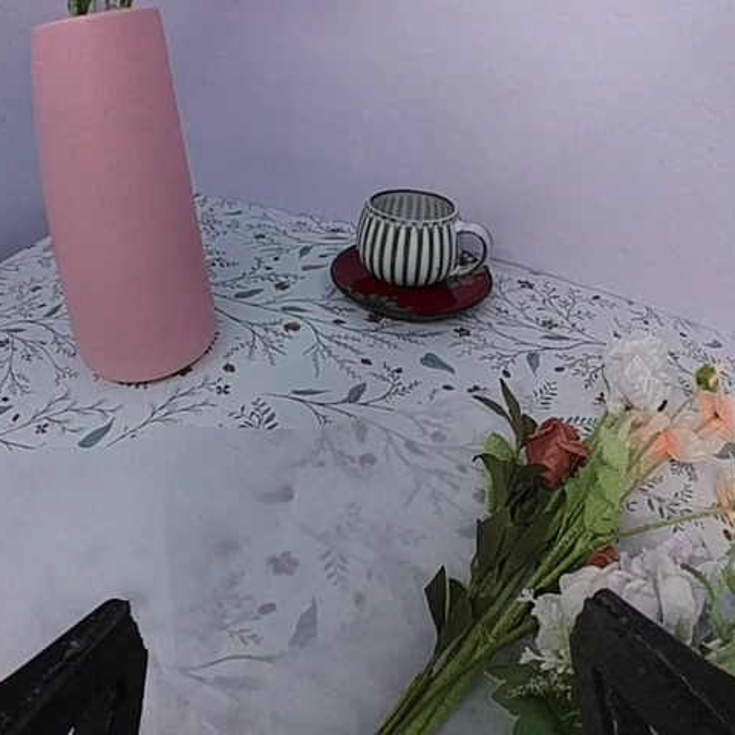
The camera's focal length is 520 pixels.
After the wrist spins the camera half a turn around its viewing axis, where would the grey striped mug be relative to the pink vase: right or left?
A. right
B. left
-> B.
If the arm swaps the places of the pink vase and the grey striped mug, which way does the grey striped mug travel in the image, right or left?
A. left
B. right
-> A.
